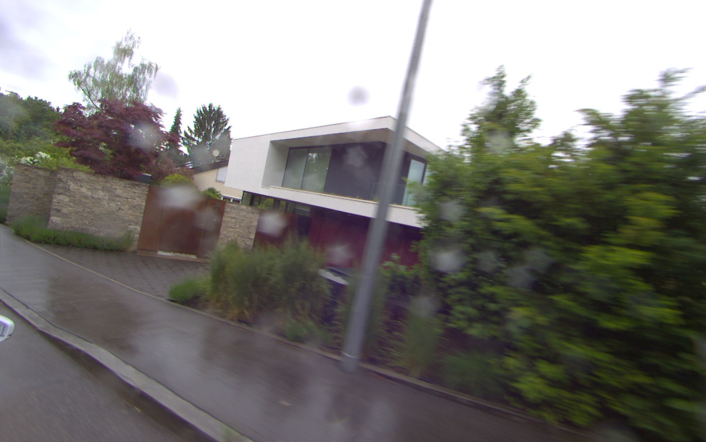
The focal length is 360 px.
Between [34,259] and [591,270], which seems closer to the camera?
[591,270]

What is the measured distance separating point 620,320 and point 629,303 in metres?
0.14

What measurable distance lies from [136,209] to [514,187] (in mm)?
11328

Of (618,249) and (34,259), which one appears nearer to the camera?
(618,249)

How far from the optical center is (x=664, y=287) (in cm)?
288

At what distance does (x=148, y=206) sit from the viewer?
37.3 feet

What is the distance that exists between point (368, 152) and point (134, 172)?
28.7 ft

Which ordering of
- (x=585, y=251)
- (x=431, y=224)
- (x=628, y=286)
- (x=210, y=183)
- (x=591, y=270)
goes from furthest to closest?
(x=210, y=183), (x=431, y=224), (x=585, y=251), (x=628, y=286), (x=591, y=270)

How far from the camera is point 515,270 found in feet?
13.2

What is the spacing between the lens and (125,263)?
28.9 feet

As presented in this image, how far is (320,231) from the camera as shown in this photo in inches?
561

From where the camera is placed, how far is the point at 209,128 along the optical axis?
53351 mm

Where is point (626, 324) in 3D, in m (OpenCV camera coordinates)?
(1.88, 0.62, 2.51)

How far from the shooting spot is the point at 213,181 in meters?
38.2

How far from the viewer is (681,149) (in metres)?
2.82

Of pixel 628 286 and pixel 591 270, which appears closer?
pixel 591 270

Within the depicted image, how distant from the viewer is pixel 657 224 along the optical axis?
244 cm

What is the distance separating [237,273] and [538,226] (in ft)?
12.1

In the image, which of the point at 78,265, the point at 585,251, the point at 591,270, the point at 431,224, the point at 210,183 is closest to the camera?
the point at 591,270

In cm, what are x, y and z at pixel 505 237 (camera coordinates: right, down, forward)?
(151, 6, 364)

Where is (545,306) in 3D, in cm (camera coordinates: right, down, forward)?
(169, 64, 321)

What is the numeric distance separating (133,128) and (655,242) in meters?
12.8

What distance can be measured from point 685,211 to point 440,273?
9.02 feet
